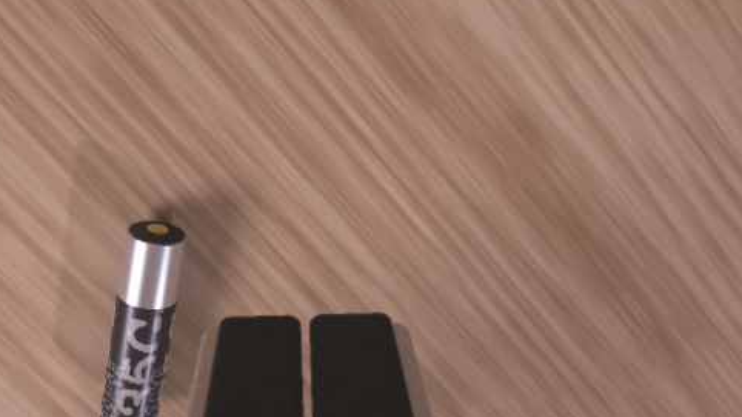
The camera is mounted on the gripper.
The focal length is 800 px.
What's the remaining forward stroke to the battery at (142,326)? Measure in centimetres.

11.9 cm

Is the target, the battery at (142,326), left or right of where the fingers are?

left

